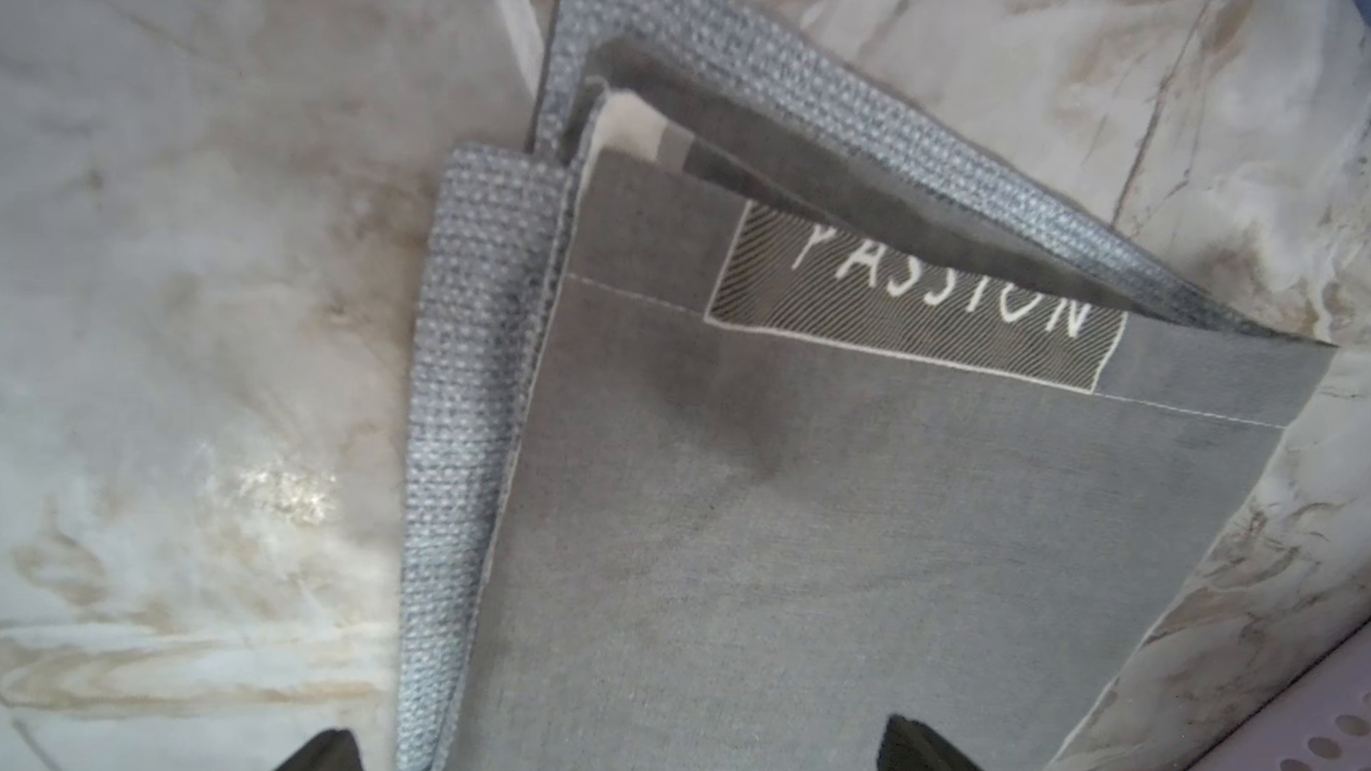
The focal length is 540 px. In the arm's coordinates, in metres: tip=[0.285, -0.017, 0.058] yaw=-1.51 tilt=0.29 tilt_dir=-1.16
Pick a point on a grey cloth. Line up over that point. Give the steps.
Grey cloth: pixel (810, 539)
Where the gripper would land: (582, 603)
Gap right in the image ≈ 0.057 m
Gap up in the image ≈ 0.011 m
Image right, in the arm's axes = (cos(yaw), sin(yaw)) = (cos(-1.51), sin(-1.51)) = (0.061, -0.998)
Image up, in the arm's axes = (-sin(yaw), cos(yaw)) = (0.998, 0.061)
Move = gap right · image right + gap up · image up = 0.057 · (0.061, -0.998) + 0.011 · (0.998, 0.061) = (0.014, -0.056) m
New position = tip + move = (0.285, -0.017) + (0.014, -0.056) = (0.299, -0.073) m
Distance to move = √(0.014² + (-0.056)²) = 0.058 m
Lined up before moving (within 0.02 m)? 0.058 ≥ 0.02, so no
